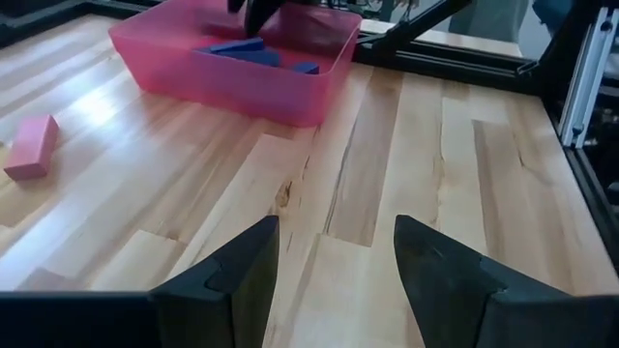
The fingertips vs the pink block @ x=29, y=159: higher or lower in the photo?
Lower.
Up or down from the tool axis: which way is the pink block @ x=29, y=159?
Down.
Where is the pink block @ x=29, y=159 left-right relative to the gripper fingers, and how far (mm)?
255 millimeters left.
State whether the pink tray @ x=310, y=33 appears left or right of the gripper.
Left.
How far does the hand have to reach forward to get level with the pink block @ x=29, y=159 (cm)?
16.0 centimeters.
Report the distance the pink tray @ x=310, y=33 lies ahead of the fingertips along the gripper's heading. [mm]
393 millimeters.
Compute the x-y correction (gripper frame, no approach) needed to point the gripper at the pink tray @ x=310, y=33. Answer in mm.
13 millimeters left, then 96 millimeters up.
